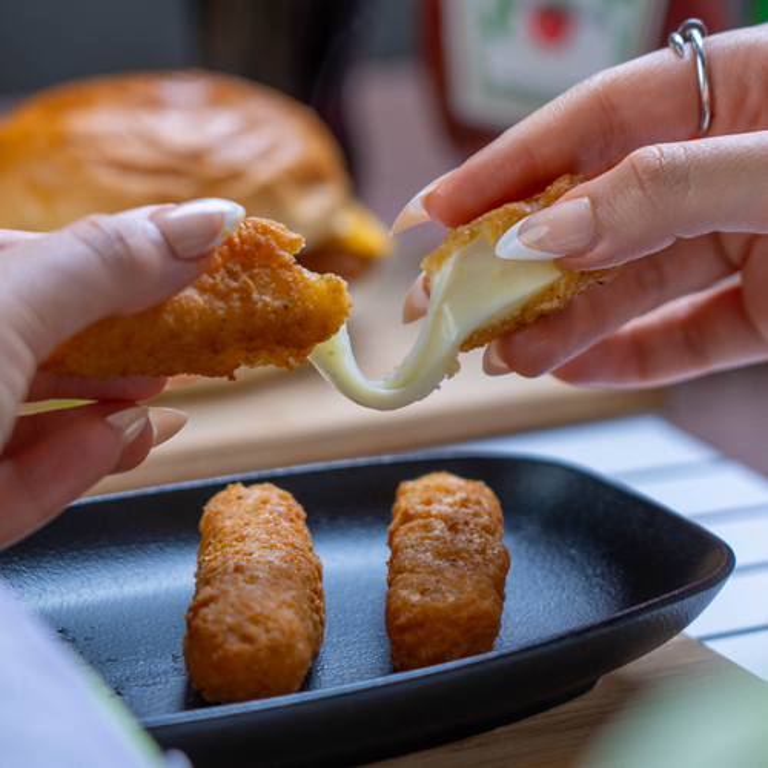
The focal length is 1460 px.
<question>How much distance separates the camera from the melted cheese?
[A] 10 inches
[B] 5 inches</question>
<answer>[A] 10 inches</answer>
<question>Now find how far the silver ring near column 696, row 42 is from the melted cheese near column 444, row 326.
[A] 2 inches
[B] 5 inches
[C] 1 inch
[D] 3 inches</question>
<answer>[D] 3 inches</answer>
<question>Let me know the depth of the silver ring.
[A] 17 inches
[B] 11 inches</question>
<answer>[B] 11 inches</answer>
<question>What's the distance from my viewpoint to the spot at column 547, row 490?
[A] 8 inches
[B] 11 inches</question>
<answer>[B] 11 inches</answer>
